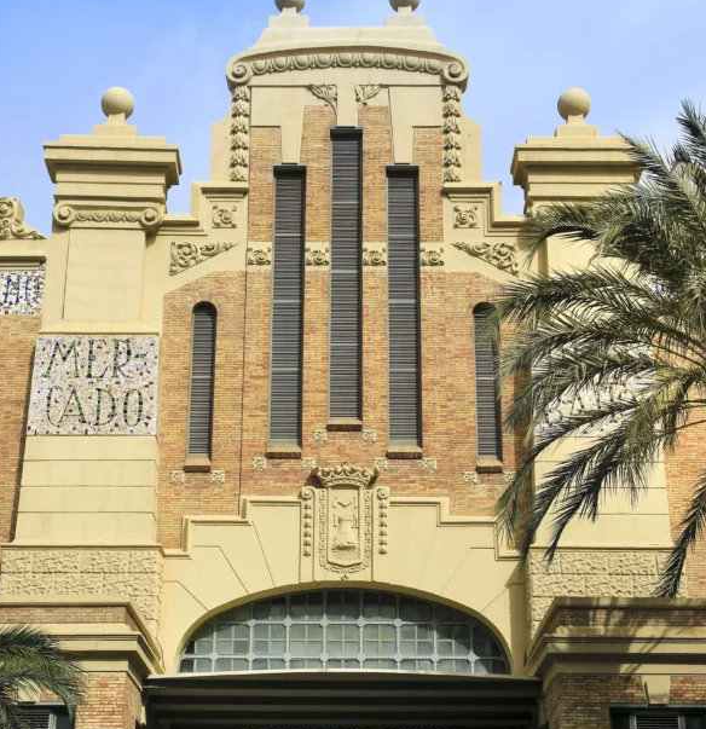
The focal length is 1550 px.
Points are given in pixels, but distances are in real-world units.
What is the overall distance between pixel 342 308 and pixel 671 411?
859 cm

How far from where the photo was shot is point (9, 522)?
84.2ft

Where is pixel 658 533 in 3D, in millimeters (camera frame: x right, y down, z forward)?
(4919, 2728, 25003)

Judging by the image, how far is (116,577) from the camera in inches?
968

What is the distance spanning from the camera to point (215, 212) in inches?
1088

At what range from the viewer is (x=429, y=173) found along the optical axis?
91.7 ft

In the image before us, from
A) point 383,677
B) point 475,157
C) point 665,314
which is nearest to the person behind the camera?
point 665,314

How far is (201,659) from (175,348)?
5352mm

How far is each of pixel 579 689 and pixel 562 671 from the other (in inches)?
13.2

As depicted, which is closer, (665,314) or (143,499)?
(665,314)

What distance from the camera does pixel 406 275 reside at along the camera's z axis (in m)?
27.3

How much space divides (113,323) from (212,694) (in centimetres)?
657

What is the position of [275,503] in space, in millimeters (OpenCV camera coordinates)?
(-1279, 2280, 25440)

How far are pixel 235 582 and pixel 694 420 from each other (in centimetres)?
833

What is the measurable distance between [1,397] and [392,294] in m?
6.94

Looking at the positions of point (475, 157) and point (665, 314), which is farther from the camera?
point (475, 157)

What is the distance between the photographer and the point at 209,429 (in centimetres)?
2625

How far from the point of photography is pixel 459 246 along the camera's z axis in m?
27.4

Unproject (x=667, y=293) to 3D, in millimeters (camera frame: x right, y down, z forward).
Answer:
(4139, -938, 20390)

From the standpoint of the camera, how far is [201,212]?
27591mm

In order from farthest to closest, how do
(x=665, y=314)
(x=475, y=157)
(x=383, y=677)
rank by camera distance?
(x=475, y=157), (x=383, y=677), (x=665, y=314)

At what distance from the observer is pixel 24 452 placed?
84.4 ft

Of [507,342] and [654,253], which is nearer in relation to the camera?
[654,253]
